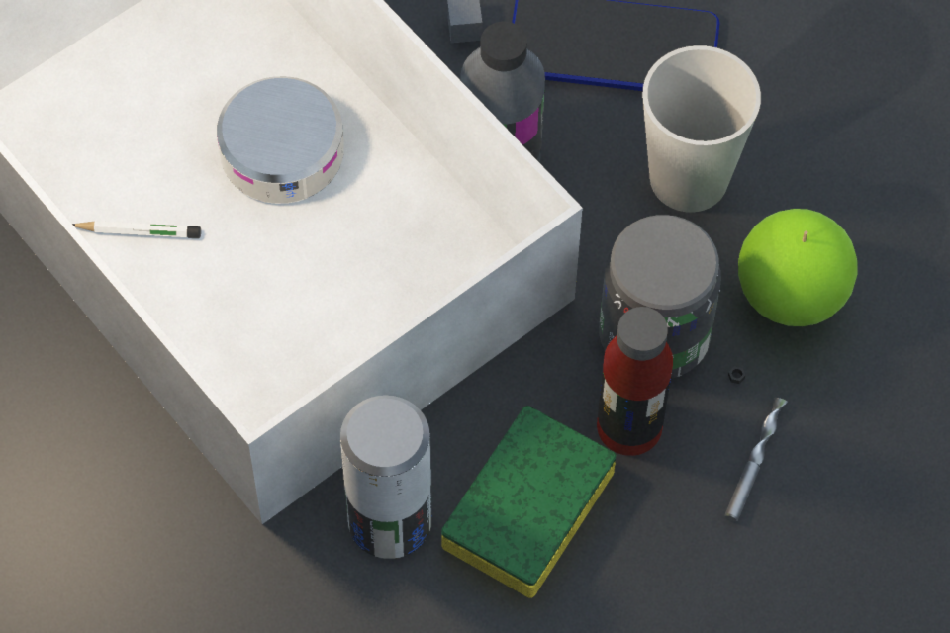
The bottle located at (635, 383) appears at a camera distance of 5.2ft.
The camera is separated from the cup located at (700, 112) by 5.7ft.
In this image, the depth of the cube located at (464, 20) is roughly 5.9ft.
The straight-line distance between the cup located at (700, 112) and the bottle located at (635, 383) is 0.8ft.
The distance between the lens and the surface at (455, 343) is 5.4ft.
